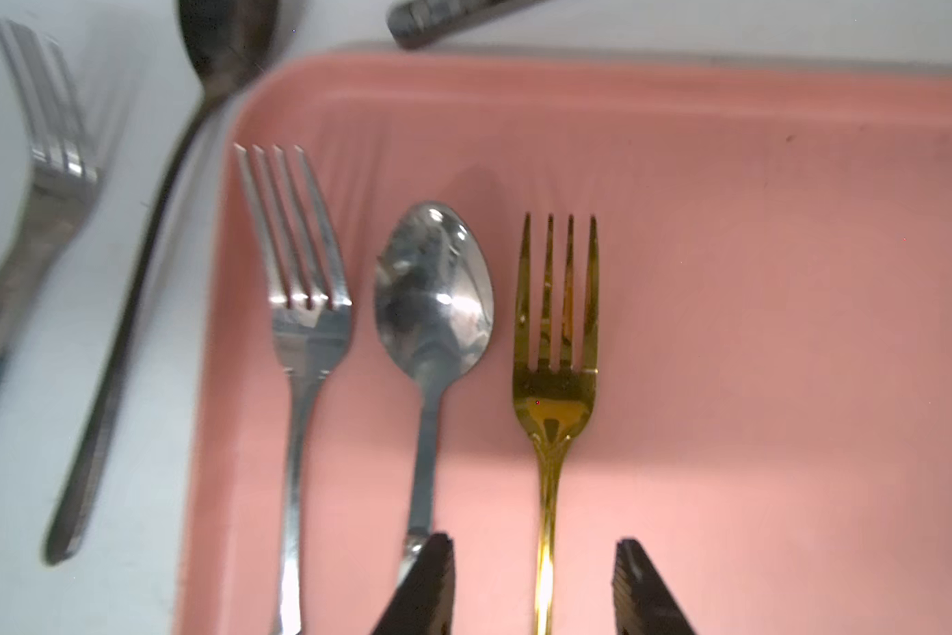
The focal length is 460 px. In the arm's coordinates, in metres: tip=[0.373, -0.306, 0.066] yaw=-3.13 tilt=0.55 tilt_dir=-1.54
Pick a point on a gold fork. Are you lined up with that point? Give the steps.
Gold fork: pixel (552, 393)
Where the gripper would land: (539, 478)
Gap right in the image ≈ 0.004 m
Gap up in the image ≈ 0.025 m
Image right, in the arm's axes = (cos(yaw), sin(yaw)) = (cos(-3.13), sin(-3.13)) = (-1.000, -0.012)
Image up, in the arm's axes = (-sin(yaw), cos(yaw)) = (0.012, -1.000)
Move = gap right · image right + gap up · image up = 0.004 · (-1.000, -0.012) + 0.025 · (0.012, -1.000) = (-0.004, -0.025) m
Target = tip + move = (0.373, -0.306) + (-0.004, -0.025) = (0.369, -0.331) m
Distance to move = √((-0.004)² + (-0.025)²) = 0.025 m
Lined up (within 0.02 m)? 0.025 ≥ 0.02, so no
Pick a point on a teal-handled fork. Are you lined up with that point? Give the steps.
Teal-handled fork: pixel (63, 179)
Where the gripper would land: (539, 478)
Gap right in the image ≈ -0.169 m
Gap up in the image ≈ 0.095 m
Image right, in the arm's axes = (cos(yaw), sin(yaw)) = (cos(-3.13), sin(-3.13)) = (-1.000, -0.012)
Image up, in the arm's axes = (-sin(yaw), cos(yaw)) = (0.012, -1.000)
Move = gap right · image right + gap up · image up = -0.169 · (-1.000, -0.012) + 0.095 · (0.012, -1.000) = (0.170, -0.093) m
Target = tip + move = (0.373, -0.306) + (0.170, -0.093) = (0.543, -0.399) m
Distance to move = √(0.170² + (-0.093)²) = 0.194 m
Lined up (within 0.02 m)? 0.194 ≥ 0.02, so no
